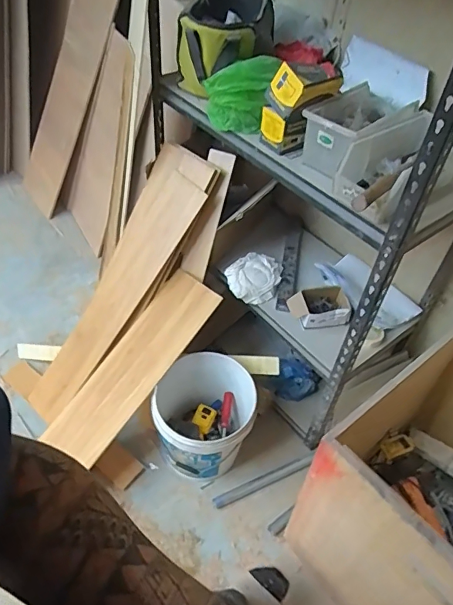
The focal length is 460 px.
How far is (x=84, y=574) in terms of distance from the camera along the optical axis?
1.044 feet

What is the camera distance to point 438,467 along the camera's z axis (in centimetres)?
145.2

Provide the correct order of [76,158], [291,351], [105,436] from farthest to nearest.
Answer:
[76,158] → [291,351] → [105,436]

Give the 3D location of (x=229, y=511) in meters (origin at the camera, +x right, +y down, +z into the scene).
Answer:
(0.010, 0.644, 1.422)

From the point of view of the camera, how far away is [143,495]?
1446 millimetres

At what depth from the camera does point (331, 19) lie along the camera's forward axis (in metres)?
1.29

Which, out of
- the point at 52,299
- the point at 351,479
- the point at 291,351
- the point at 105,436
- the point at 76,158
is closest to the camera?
the point at 351,479

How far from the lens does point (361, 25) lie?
1232 mm

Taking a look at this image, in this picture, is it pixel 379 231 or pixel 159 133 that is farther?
pixel 159 133

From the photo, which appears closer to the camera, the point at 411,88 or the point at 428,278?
the point at 411,88

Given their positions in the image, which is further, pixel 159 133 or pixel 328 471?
pixel 159 133

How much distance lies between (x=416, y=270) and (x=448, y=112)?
0.72m

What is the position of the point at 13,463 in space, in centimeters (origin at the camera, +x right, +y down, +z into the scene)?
(-15.6, 11.7, 33.7)

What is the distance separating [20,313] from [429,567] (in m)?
1.76

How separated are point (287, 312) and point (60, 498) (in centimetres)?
113.8

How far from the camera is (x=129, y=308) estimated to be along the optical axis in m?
1.49

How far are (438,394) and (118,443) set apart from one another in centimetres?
102.4

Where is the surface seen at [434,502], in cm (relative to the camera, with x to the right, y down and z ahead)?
(57.5, 55.2, 127.6)

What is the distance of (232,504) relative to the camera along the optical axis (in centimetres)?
143.2

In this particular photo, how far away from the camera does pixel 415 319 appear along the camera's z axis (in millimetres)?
1407

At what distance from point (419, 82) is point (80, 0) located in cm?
186.8

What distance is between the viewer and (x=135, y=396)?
134.9cm

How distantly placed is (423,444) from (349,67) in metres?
1.15
